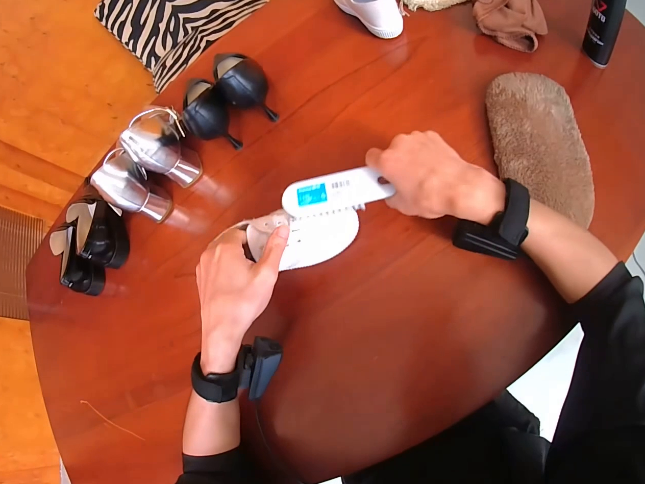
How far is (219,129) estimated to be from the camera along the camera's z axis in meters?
0.363

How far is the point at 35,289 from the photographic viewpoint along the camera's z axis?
1.849ft

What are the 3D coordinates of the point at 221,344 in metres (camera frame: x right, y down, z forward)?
(-0.082, 0.088, 0.246)

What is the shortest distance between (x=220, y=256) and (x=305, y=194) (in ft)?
0.345

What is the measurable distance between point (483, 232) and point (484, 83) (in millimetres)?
226

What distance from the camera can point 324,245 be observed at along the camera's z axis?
1.121ft

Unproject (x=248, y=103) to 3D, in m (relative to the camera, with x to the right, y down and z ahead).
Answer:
(-0.086, -0.172, 0.352)

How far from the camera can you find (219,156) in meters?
0.444

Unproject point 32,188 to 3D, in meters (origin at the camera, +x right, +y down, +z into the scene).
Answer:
(-1.685, -0.313, 1.233)

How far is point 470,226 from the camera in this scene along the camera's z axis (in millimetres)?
266

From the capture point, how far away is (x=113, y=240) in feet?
1.434

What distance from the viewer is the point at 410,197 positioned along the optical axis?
26.6cm

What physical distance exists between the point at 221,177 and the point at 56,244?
36.3cm

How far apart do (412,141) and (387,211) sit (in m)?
0.098

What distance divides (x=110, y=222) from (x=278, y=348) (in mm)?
366

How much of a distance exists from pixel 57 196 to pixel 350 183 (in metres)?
1.934

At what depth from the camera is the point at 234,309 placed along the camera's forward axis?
0.250 m

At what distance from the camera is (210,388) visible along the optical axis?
24.4 cm
